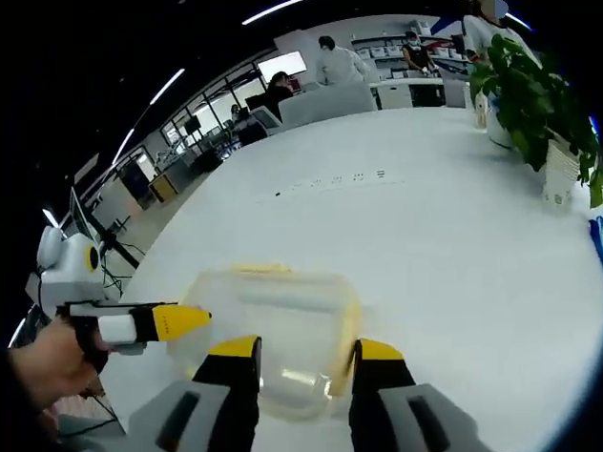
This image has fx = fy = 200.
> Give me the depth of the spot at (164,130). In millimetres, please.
4692 millimetres.
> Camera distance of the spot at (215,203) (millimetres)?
About 518 millimetres.
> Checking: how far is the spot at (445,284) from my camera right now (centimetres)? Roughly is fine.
I'd say 16 centimetres.
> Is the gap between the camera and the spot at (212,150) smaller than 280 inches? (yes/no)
yes
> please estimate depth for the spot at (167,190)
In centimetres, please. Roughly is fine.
The depth is 419 centimetres.
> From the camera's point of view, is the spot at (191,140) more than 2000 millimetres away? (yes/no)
yes
